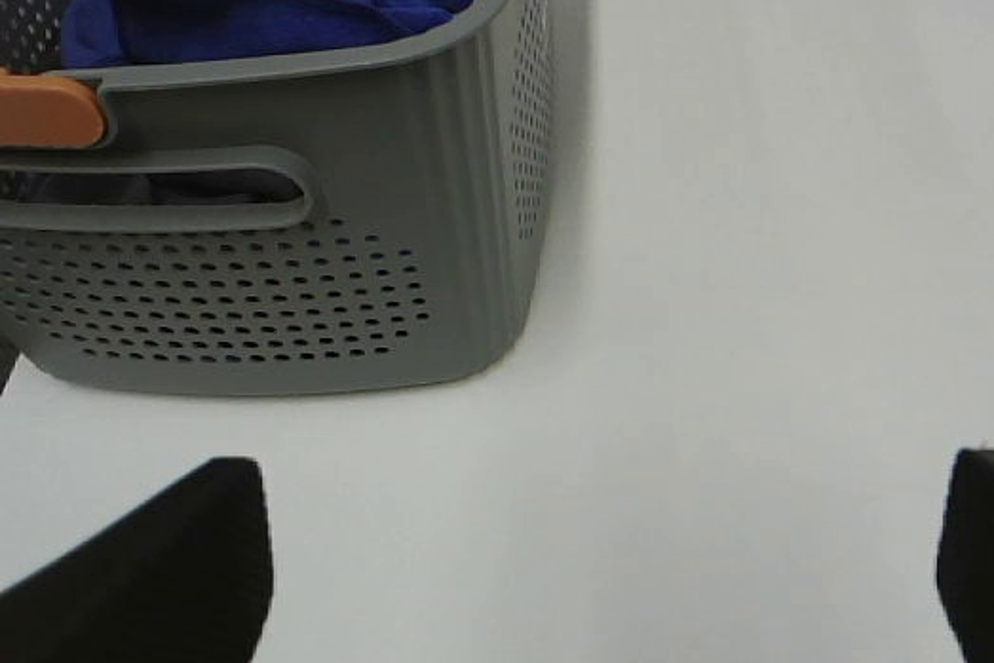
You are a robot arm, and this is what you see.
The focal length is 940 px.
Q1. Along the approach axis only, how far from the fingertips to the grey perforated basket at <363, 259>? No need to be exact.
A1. around 23 cm

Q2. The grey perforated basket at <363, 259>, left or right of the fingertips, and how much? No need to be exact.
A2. 9 cm left

